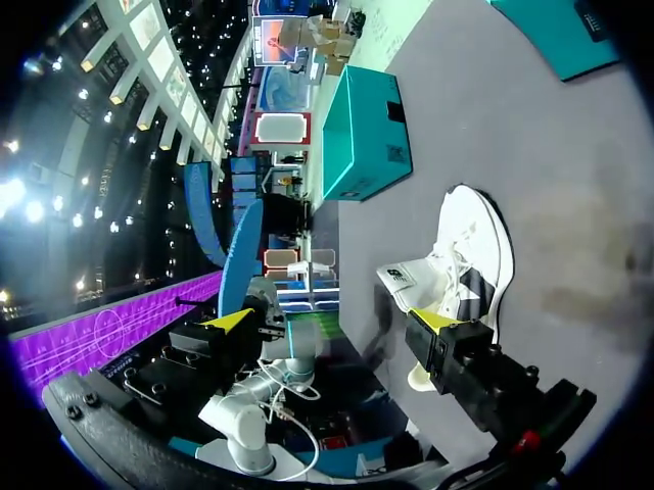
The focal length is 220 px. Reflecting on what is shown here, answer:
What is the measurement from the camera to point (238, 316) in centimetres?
10.1

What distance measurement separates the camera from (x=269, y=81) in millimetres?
6167

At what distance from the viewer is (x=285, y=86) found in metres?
6.33

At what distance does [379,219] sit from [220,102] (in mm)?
9031

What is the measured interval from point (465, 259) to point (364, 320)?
1.937 ft

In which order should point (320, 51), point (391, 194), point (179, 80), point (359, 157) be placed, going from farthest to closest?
point (179, 80) > point (320, 51) > point (391, 194) > point (359, 157)

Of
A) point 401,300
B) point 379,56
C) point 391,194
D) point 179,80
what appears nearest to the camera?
point 401,300

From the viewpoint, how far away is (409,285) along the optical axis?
8.29 inches

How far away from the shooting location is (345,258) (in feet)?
3.28

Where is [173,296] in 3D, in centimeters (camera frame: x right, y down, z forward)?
(-564.2, 221.2, 601.0)

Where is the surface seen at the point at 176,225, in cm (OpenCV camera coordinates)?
(-529.1, -33.0, 603.8)

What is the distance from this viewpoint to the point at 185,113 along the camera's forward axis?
17.516 feet

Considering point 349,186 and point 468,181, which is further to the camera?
point 349,186

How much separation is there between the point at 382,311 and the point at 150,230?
23.434 ft

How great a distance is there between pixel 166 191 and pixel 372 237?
288.25 inches

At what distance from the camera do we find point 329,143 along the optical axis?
0.78 metres

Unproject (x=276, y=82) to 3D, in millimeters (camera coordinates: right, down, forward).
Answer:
(-1972, -5499, 6221)

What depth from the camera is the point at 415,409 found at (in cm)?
36.2

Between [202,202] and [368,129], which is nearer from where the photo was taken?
[368,129]

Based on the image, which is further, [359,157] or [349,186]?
[349,186]

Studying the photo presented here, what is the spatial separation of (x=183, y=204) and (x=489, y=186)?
8.12 meters

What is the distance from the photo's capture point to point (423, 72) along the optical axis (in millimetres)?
344

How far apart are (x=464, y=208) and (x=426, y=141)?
0.21 meters
